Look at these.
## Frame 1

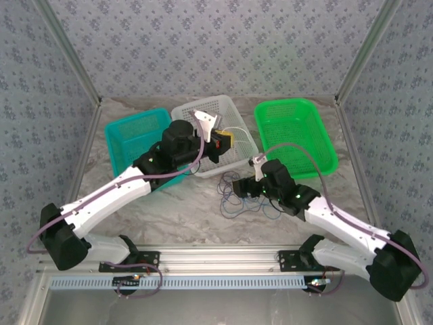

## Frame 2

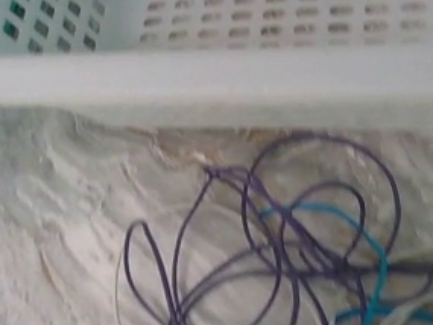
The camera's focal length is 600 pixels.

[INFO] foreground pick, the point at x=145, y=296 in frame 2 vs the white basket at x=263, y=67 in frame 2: white basket at x=263, y=67 in frame 2
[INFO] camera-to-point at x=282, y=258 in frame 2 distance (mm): 238
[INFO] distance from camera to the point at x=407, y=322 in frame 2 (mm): 215
